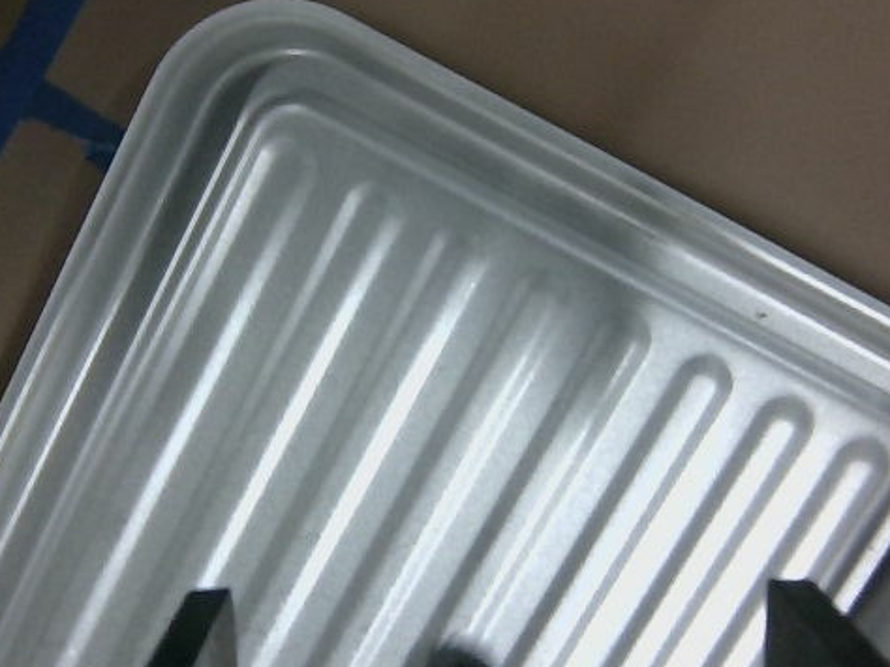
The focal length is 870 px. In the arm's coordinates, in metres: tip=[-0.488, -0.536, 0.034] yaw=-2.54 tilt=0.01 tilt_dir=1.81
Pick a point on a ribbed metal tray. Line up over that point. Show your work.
Ribbed metal tray: pixel (385, 363)
Spot straight below the gripper: (485, 535)
Offset right in the picture ≈ -0.022 m
Offset up in the picture ≈ 0.039 m
Picture right, in the arm's axes = (cos(yaw), sin(yaw)) = (cos(-2.54), sin(-2.54)) = (-0.824, -0.566)
Picture up, in the arm's axes = (-sin(yaw), cos(yaw)) = (0.566, -0.824)
Move = offset right × picture right + offset up × picture up = -0.022 × (-0.824, -0.566) + 0.039 × (0.566, -0.824) = (0.040, -0.020) m
Goal = tip + move = (-0.488, -0.536) + (0.040, -0.020) = (-0.448, -0.556) m
Distance to move = √(0.040² + (-0.020)²) = 0.045 m
Lined up to begin with (within 0.02 m)? 0.045 ≥ 0.02, so no
